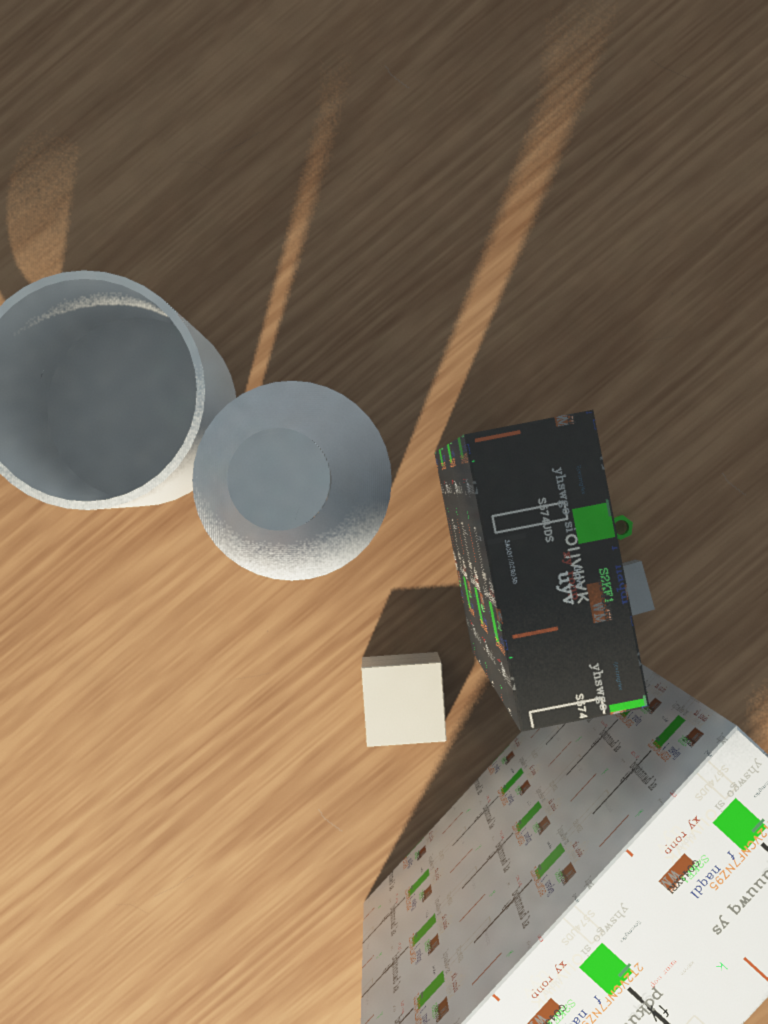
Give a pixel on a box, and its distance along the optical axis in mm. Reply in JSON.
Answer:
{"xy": [542, 570], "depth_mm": 385}

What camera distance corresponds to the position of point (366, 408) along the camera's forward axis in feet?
1.89

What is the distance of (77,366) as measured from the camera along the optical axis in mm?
570

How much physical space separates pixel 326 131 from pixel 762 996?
1.290ft

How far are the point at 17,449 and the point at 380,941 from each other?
0.24 meters

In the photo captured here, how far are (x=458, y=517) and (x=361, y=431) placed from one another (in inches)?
3.07

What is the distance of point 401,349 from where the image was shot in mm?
575

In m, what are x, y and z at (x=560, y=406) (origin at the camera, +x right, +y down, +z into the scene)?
(0.079, -0.047, 0.576)

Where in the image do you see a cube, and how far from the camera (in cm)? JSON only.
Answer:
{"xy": [403, 699], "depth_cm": 54.4}

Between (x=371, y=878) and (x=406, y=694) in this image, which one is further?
(x=371, y=878)

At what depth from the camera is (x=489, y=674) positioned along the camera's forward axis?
1.591 ft

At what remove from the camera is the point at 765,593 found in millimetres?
578

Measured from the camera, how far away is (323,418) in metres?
0.41

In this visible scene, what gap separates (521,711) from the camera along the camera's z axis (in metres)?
0.39

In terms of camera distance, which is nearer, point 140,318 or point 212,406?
point 212,406

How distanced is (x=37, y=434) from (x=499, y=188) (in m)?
0.23

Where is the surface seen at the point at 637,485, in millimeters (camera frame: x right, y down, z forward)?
(114, -12, 577)

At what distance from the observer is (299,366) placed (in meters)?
0.57

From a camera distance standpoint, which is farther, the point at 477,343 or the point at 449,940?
the point at 477,343
